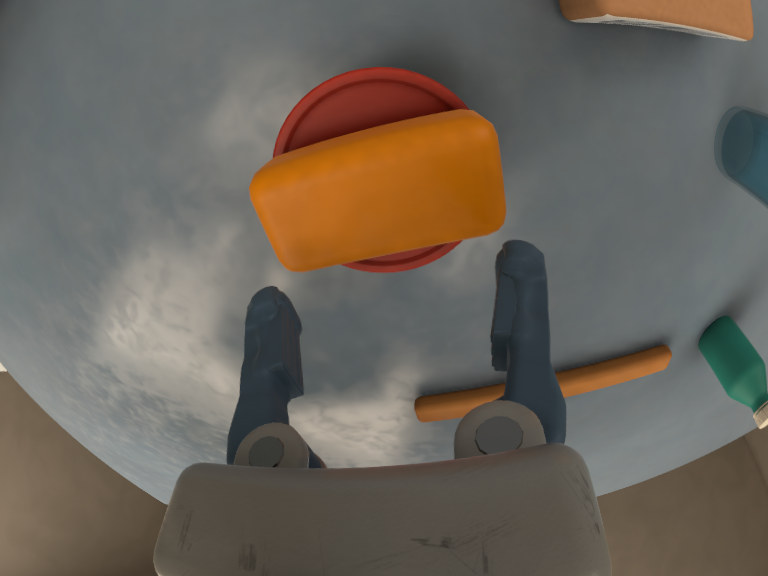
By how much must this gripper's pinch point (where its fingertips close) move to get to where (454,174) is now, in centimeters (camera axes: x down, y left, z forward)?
(-4.0, -2.2, -0.7)

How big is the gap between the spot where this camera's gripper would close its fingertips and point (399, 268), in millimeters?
61

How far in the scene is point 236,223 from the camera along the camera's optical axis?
0.239m

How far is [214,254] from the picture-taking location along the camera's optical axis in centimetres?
25.6

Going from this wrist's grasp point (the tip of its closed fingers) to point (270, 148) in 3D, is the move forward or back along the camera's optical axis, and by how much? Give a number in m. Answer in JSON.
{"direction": "forward", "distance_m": 0.082}

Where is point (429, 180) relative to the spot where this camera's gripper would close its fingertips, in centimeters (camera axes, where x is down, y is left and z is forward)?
(-3.8, -1.3, -0.5)

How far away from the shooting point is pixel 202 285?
275mm

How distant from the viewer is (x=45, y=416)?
1.608m

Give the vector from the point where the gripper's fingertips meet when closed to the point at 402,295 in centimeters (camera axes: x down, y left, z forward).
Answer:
(0.6, -1.2, 15.0)

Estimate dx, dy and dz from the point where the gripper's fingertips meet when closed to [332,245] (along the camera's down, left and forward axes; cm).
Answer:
(-1.7, 2.3, 1.2)

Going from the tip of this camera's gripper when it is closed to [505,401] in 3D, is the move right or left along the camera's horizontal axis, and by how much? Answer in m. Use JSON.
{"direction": "right", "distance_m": 0.022}

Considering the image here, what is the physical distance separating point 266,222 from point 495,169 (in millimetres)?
90

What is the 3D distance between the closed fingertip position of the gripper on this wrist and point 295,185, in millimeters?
51

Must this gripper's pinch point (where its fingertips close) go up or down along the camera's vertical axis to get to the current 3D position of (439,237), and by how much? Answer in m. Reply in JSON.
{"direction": "up", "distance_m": 0.019}

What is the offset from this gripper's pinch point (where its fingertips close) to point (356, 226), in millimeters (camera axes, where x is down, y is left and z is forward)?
(-23, 13, 7)

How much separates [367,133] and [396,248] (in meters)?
0.046

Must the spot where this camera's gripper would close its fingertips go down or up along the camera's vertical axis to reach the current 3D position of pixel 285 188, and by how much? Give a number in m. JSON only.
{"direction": "up", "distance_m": 0.037}

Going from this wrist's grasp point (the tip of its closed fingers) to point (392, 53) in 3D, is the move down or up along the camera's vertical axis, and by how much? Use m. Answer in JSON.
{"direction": "up", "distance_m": 0.135}

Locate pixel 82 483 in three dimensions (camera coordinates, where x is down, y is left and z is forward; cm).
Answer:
(158.7, 244.7, 173.1)

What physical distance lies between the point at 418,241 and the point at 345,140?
4.8 cm
